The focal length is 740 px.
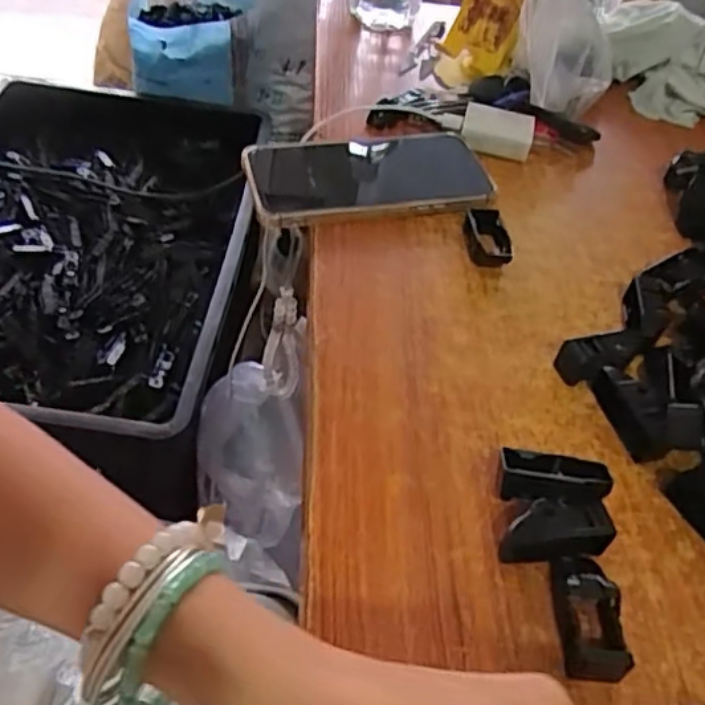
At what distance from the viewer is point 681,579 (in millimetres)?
350

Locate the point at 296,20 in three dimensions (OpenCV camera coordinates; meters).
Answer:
(-0.093, -0.552, 1.182)

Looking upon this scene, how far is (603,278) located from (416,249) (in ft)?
0.399

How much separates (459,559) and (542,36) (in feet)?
1.582

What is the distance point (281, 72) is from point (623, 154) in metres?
0.786

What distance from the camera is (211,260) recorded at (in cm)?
93.5

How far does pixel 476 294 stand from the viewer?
18.00 inches

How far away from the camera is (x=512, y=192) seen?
1.712 ft

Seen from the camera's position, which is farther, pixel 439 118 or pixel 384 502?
pixel 439 118

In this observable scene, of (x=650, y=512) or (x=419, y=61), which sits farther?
(x=419, y=61)

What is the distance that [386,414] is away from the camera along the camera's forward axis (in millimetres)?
393

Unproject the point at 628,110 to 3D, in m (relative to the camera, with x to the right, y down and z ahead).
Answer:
(0.247, -0.217, 0.654)

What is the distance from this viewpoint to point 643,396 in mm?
391

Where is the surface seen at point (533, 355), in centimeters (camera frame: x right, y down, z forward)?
(10.2, 0.1, 42.6)

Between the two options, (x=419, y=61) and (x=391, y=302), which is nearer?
(x=391, y=302)

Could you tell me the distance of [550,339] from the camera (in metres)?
0.433

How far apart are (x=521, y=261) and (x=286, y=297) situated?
0.530 ft

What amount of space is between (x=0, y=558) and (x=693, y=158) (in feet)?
1.732

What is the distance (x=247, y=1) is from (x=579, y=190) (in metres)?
0.838

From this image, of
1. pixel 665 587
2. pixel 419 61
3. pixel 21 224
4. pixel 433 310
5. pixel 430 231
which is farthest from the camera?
pixel 21 224

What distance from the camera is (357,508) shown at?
1.153ft

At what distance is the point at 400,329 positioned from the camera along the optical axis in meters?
0.435

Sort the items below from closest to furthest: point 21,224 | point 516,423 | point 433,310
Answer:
point 516,423
point 433,310
point 21,224
